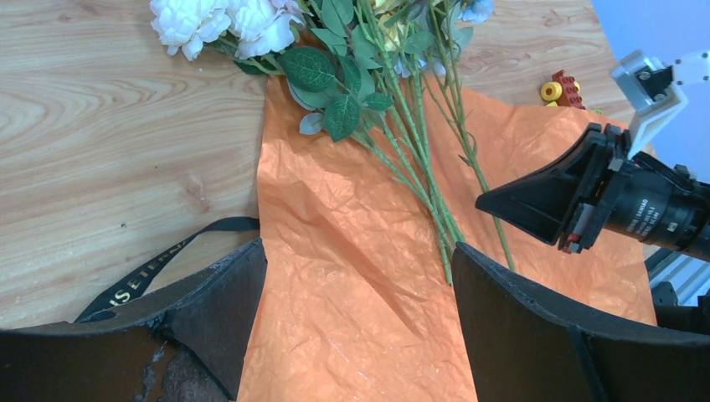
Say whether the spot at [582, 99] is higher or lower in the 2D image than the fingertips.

higher

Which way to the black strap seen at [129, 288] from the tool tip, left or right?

left

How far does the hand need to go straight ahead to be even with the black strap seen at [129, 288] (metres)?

about 0.033 m

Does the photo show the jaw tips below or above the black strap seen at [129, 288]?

above

